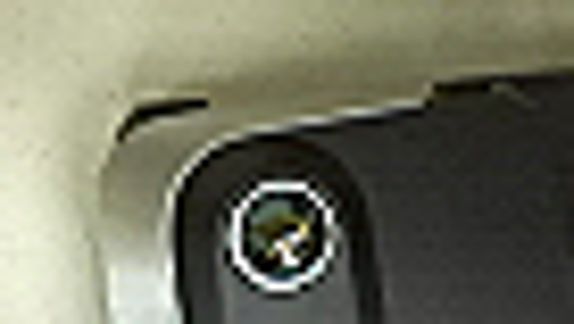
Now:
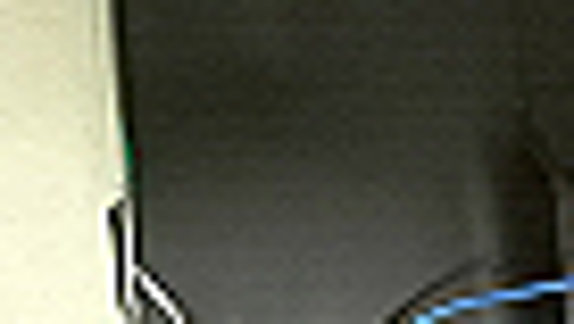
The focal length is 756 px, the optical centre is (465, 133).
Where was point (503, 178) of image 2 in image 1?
out of view
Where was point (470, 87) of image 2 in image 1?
out of view
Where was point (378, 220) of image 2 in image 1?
out of view
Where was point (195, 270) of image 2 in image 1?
out of view
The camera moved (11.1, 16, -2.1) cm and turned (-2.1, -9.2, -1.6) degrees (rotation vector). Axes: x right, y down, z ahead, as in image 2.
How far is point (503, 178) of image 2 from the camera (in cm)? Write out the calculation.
Match in image 1: out of view, so can't triangulate
Depth by eye ≈ 43.0 cm
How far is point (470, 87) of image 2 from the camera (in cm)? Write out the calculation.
Match in image 1: out of view, so can't triangulate
Depth by eye ≈ 43.9 cm
